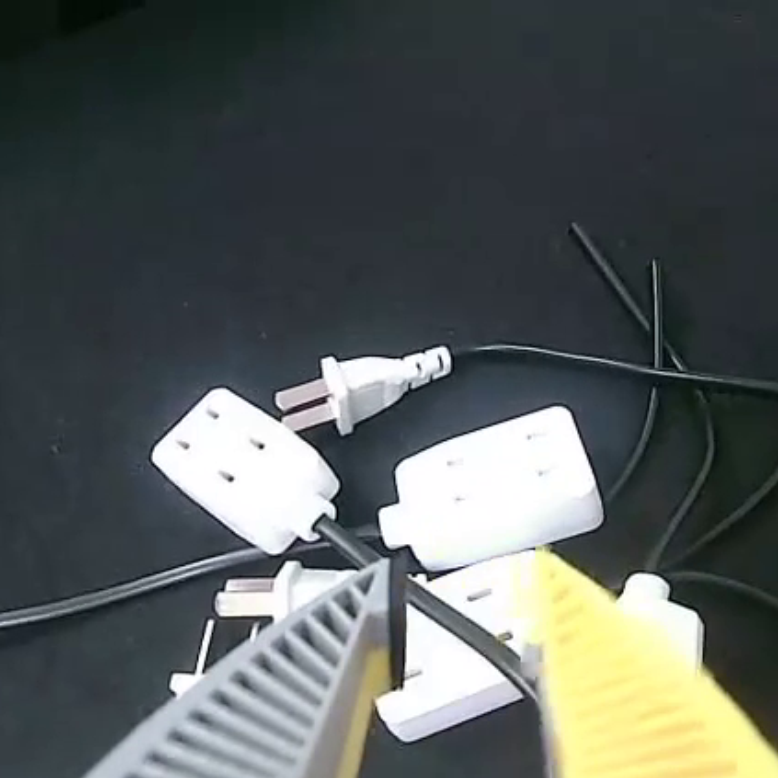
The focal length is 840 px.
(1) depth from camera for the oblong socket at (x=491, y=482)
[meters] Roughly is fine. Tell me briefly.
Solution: About 0.21 metres.
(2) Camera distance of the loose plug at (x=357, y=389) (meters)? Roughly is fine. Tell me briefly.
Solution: Depth: 0.23 metres.
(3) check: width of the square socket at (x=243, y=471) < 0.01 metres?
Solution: No
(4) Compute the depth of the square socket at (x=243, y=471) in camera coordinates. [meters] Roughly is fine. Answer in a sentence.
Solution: It's about 0.22 metres away.
